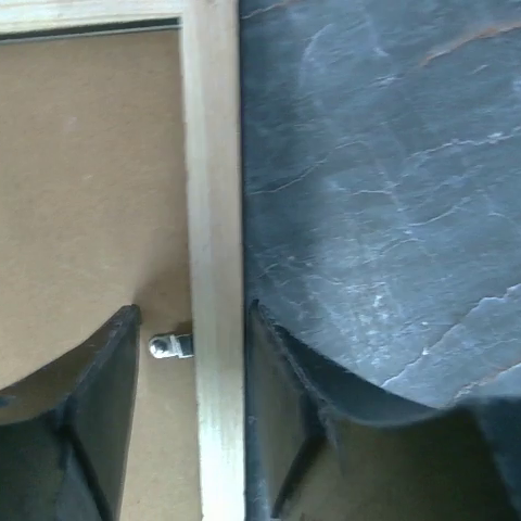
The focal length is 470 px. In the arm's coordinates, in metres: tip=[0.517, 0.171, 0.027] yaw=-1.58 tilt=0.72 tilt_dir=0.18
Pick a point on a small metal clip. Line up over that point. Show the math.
Small metal clip: pixel (170, 344)
Going straight down, the gripper lands at: (193, 314)
Offset right in the image ≈ -0.008 m
Offset up in the image ≈ -0.012 m
Image right, in the arm's axes = (cos(yaw), sin(yaw)) = (cos(-1.58), sin(-1.58)) = (-0.009, -1.000)
Image up, in the arm's axes = (-sin(yaw), cos(yaw)) = (1.000, -0.009)
Move = offset right * image right + offset up * image up = -0.008 * (-0.009, -1.000) + (-0.012) * (1.000, -0.009) = (-0.012, 0.008) m
Goal = tip + move = (0.517, 0.171) + (-0.012, 0.008) = (0.505, 0.179) m
Distance to move = sqrt((-0.012)^2 + 0.008^2) = 0.014 m
Lined up to begin with (within 0.02 m)? 0.014 < 0.02, so yes
